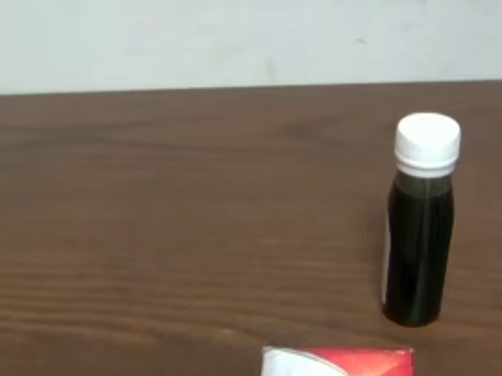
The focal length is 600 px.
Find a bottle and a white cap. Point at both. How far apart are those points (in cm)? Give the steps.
Bottle: pixel (419, 230), depth ≈ 29.8 cm
White cap: pixel (426, 132), depth ≈ 27.4 cm
Offset across the image ≈ 4.6 cm
Depth offset = 29.8 − 27.4 = 2.4 cm
Straight-line distance = √(offset across the image² + depth offset²) = √(4.6² + 2.4²) = 5.2 cm
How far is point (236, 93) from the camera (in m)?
0.591
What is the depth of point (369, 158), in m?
0.476
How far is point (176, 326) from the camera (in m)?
0.342
